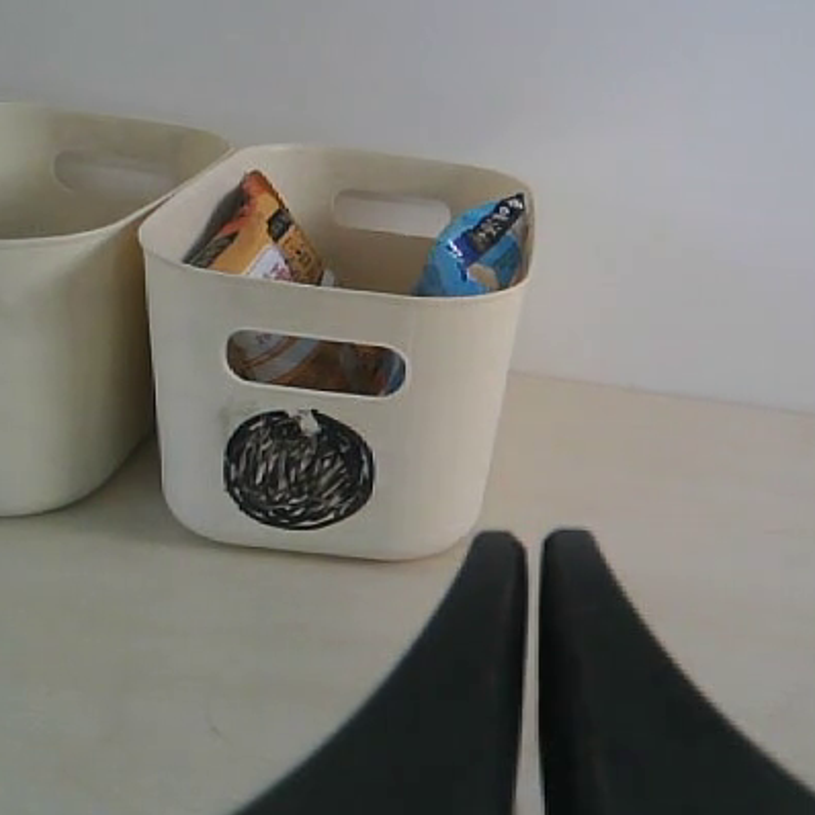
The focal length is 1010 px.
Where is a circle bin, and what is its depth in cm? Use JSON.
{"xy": [402, 459], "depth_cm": 45.7}
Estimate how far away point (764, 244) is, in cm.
66.2
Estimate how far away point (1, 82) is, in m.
0.655
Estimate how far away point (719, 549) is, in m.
0.537
